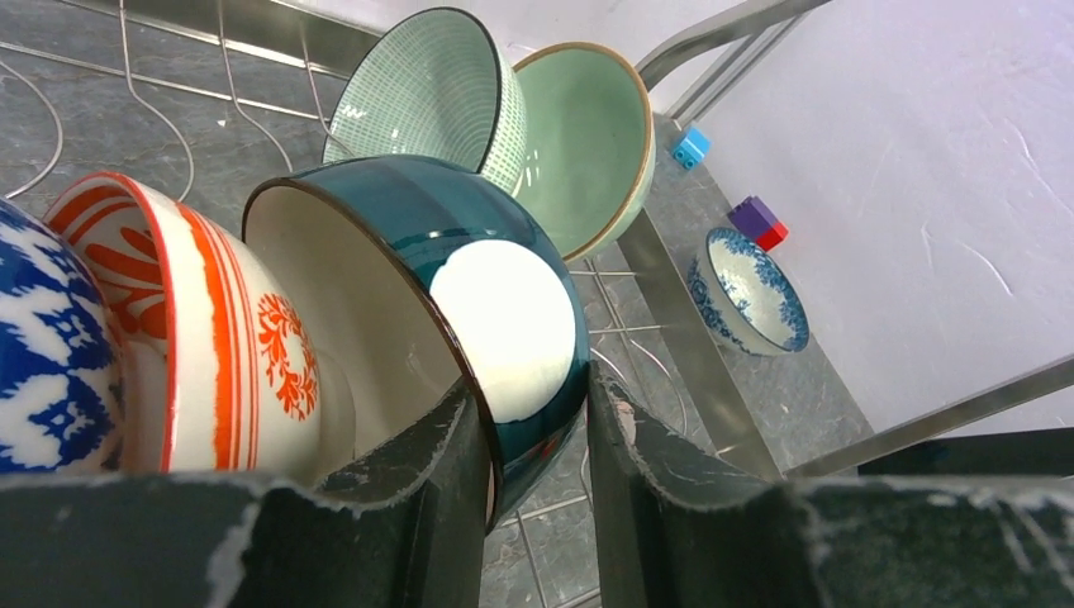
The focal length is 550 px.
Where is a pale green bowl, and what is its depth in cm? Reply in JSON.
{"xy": [590, 158], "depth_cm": 30.0}
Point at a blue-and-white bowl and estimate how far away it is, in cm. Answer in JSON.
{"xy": [732, 266], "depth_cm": 48.8}
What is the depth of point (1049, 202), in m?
0.481
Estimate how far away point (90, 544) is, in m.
0.031
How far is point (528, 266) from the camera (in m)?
0.128
